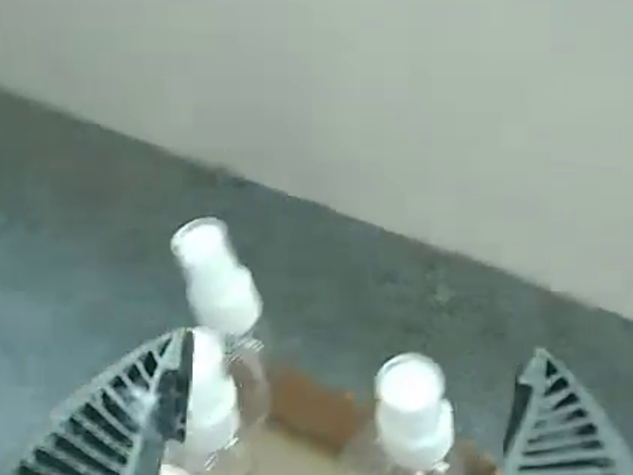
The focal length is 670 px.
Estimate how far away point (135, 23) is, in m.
0.428
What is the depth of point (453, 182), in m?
0.393
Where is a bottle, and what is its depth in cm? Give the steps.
Pixel: (405, 469)
Edges: (340, 459), (465, 471)
Size in pixels = sqrt((465 - 340)^2 + (471 - 459)^2) = 126 px
Actual size ≈ 4.4 cm
Depth = focal length * actual size / size in pixels = 670 * 4.4 / 126 = 23.4 cm
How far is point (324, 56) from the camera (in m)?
0.379
